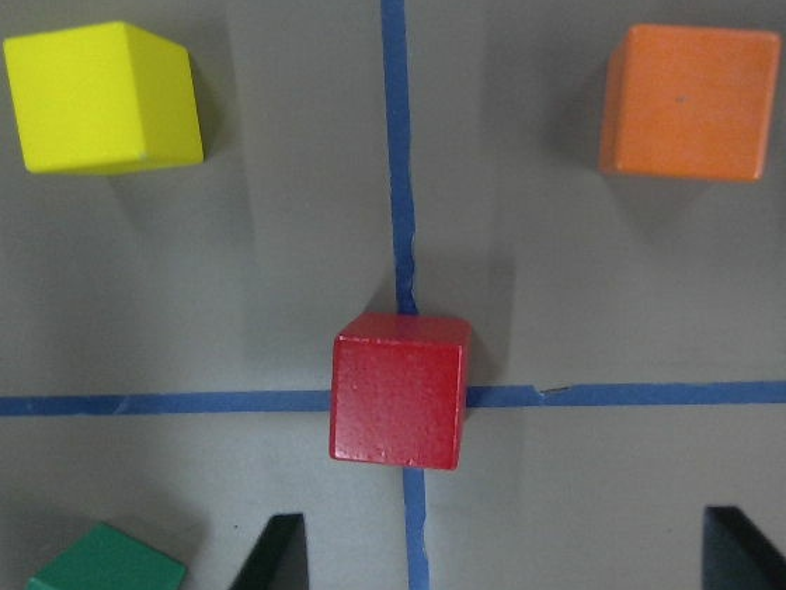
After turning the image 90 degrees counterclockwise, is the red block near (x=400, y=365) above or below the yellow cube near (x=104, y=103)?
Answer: Above
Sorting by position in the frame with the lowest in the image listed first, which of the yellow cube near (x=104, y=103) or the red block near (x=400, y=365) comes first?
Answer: The red block
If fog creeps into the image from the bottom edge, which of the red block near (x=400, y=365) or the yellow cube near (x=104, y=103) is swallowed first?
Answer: The red block
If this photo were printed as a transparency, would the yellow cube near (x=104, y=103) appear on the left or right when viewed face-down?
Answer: Right
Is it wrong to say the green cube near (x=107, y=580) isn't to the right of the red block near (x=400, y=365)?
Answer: No
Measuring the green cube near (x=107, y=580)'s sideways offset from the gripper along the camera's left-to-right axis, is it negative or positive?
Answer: Negative
